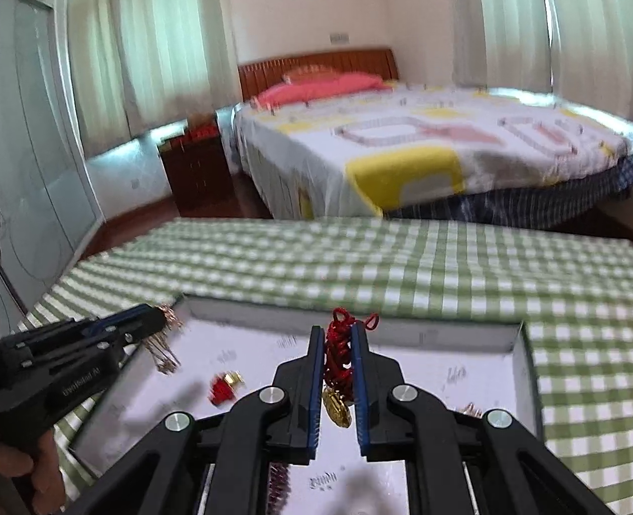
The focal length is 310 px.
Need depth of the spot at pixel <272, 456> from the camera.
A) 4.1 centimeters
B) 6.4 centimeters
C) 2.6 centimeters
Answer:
B)
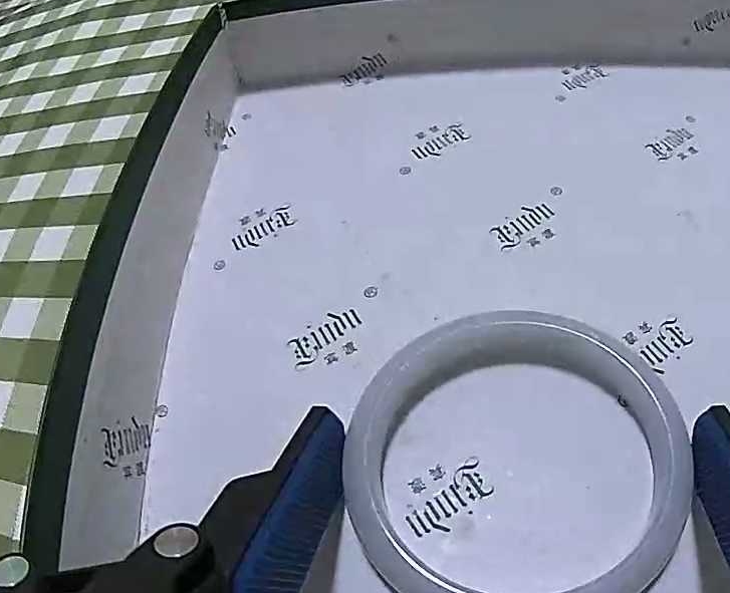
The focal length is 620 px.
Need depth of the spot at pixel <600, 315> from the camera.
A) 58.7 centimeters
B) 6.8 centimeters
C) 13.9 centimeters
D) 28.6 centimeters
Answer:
C)
